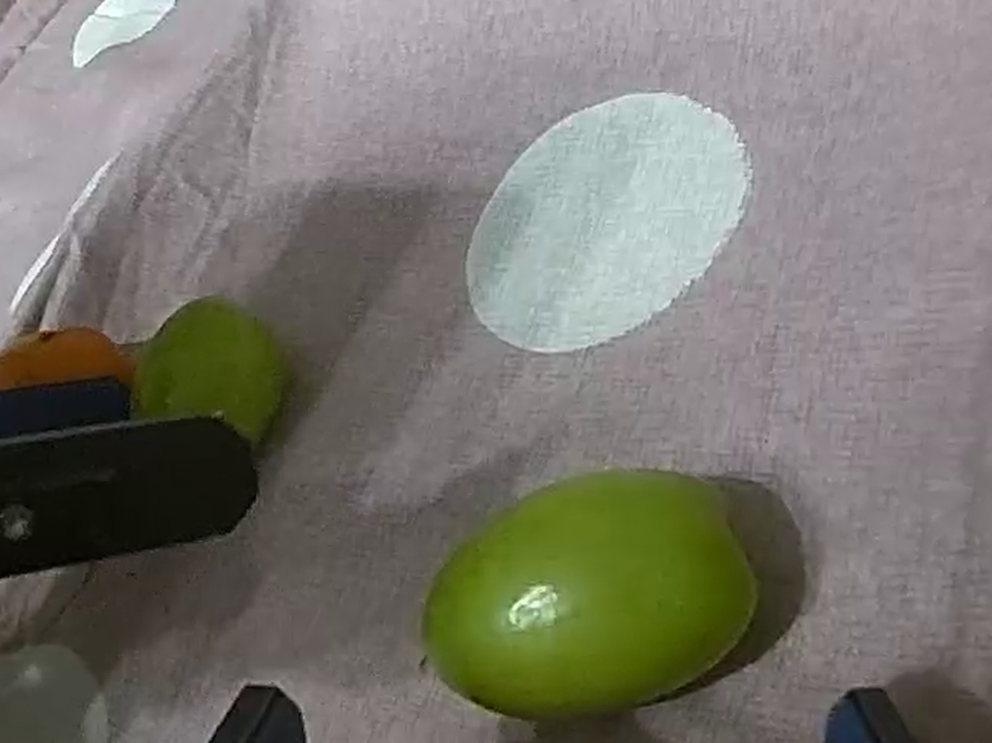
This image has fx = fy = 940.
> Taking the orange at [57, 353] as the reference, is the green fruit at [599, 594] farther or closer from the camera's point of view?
closer
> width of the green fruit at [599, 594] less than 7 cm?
Yes.
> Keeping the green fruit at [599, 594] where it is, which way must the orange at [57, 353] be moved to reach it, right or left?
right
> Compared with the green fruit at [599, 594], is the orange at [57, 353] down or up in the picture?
up
